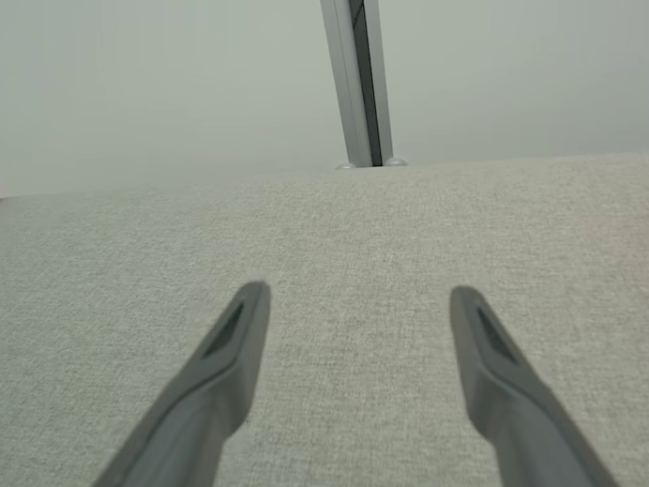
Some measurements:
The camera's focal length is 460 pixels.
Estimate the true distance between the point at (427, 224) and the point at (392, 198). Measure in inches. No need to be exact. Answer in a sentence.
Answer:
Measured in 3D, the distance from the point at (427, 224) to the point at (392, 198) is 2 inches.
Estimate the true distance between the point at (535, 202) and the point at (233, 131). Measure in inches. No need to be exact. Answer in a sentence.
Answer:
Measured in 3D, the distance from the point at (535, 202) to the point at (233, 131) is 21 inches.
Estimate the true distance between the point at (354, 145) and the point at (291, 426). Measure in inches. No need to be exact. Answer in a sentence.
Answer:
Measured in 3D, the distance from the point at (354, 145) to the point at (291, 426) is 22 inches.
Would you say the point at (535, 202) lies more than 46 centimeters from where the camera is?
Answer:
No
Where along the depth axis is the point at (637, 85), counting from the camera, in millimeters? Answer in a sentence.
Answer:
In this image, the depth of the point at (637, 85) is roughly 559 millimeters.
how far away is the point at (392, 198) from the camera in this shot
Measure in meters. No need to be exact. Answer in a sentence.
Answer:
The z-distance from the camera to the point at (392, 198) is 0.33 meters.
